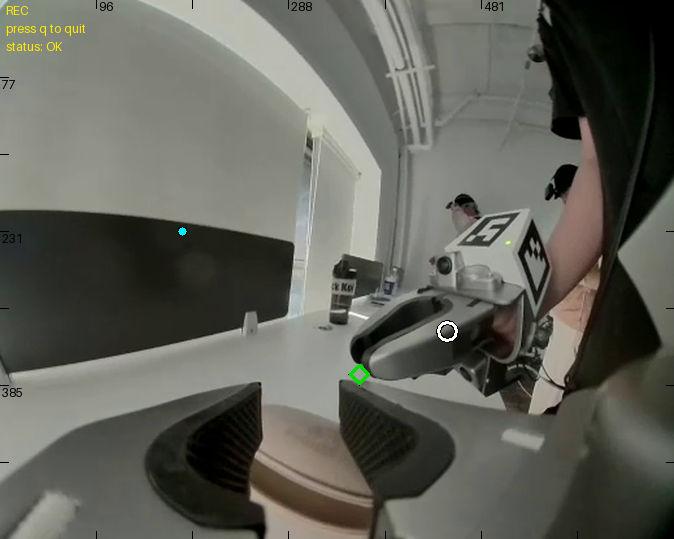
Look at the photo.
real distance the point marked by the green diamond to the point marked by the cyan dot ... 42.9 centimetres
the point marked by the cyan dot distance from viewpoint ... 28.5 centimetres
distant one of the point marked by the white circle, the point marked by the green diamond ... the point marked by the green diamond
